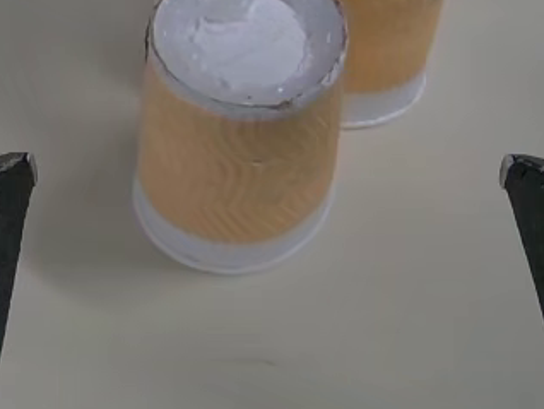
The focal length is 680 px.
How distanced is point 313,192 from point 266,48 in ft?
0.180

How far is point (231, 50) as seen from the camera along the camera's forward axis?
17.2 cm

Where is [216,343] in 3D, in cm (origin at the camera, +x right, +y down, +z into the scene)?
(-1.8, 4.4, 22.4)

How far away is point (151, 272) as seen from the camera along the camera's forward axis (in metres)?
0.231

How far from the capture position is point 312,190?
0.209 meters

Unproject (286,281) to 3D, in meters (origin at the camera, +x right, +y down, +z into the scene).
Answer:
(0.004, 0.026, 0.235)

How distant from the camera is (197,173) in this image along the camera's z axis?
18.8 cm

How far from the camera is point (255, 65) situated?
0.560ft

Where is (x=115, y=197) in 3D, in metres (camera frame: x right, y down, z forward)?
(-0.056, -0.003, 0.239)

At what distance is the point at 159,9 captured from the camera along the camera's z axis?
17.4 centimetres

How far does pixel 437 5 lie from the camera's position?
23.0 cm

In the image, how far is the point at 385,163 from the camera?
257 millimetres

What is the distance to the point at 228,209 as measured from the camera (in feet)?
0.658
